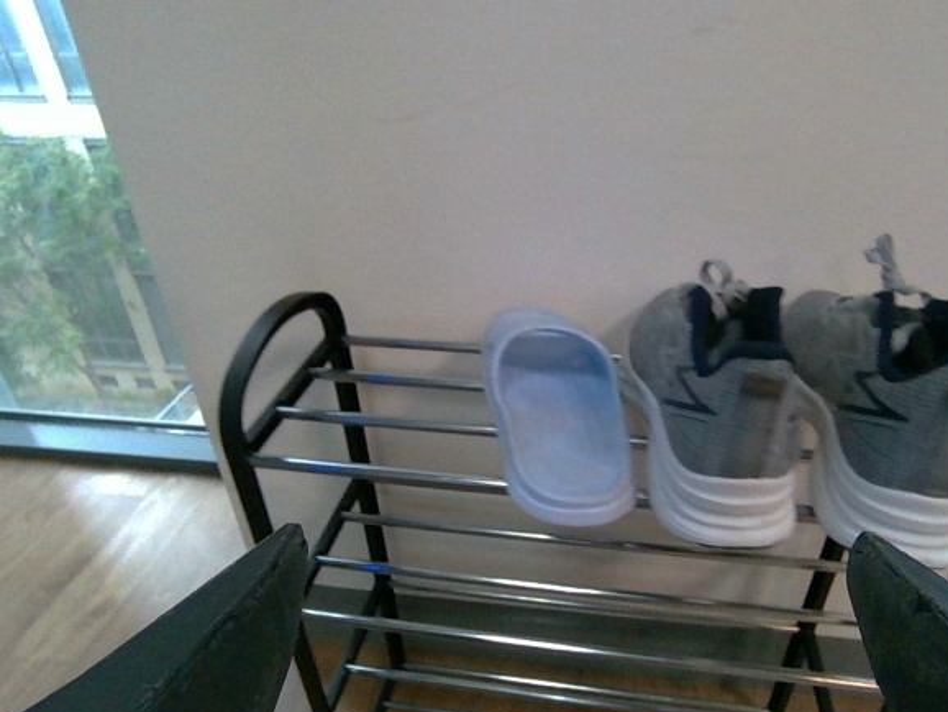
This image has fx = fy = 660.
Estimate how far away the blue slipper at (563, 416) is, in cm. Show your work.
True size ≈ 8.6 cm
Edge pixels: (498, 430), (622, 405)
Size in pixels = sqrt((622 - 498)^2 + (430 - 405)^2) = 126 px
Distance = focal length * true size / size in pixels = 660 * 8.6 / 126 = 45.0 cm
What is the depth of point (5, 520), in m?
1.302
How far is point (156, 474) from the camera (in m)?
1.421
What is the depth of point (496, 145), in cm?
51.8
